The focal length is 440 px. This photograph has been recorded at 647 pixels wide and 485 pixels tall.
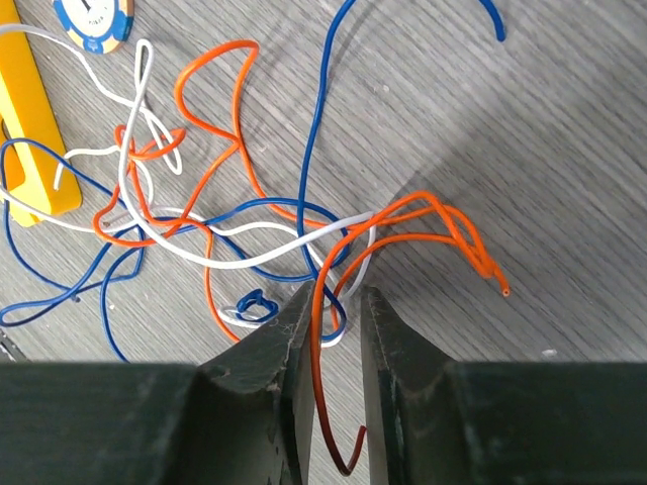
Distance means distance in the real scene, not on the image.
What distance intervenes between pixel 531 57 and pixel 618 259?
0.057 metres

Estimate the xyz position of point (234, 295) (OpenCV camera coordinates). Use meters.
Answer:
(-0.038, 0.023, 0.189)

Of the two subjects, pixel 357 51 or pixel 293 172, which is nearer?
pixel 357 51

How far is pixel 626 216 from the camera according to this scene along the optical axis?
106mm

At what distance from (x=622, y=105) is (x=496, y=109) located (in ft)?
0.094

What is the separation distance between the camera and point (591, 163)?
10.6 cm

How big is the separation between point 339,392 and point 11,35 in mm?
198

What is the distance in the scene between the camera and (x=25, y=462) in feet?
0.102

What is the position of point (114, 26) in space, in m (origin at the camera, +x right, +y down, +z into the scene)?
(-0.075, -0.078, 0.161)

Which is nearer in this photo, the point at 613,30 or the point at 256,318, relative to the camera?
the point at 613,30

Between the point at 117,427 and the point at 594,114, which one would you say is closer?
the point at 117,427

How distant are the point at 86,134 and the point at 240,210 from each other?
0.086 metres

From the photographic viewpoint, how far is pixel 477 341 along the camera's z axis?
0.461 ft

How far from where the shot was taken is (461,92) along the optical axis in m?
0.115

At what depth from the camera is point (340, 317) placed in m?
0.158

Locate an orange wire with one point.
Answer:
(424, 197)

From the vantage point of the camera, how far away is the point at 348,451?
7.59 inches

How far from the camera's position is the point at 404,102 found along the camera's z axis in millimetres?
123
